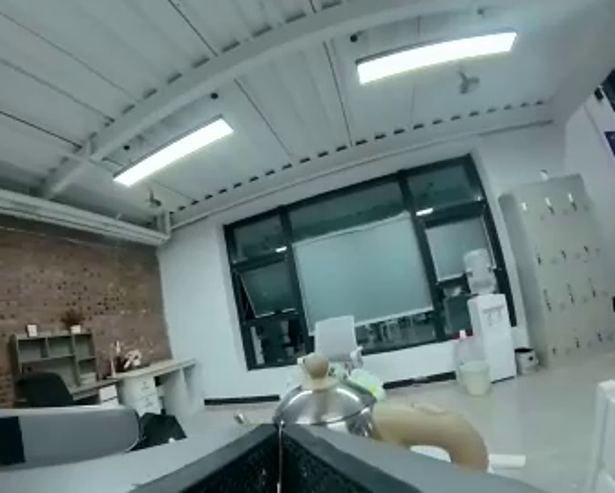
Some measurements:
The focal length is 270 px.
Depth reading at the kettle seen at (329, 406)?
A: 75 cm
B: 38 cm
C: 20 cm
C
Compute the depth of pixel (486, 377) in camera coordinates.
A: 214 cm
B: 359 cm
A
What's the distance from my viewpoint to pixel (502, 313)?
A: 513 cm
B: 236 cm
B
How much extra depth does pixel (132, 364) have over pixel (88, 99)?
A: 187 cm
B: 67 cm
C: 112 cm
C
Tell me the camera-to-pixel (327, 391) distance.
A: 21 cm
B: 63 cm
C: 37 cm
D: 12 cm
A
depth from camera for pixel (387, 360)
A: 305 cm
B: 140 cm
A
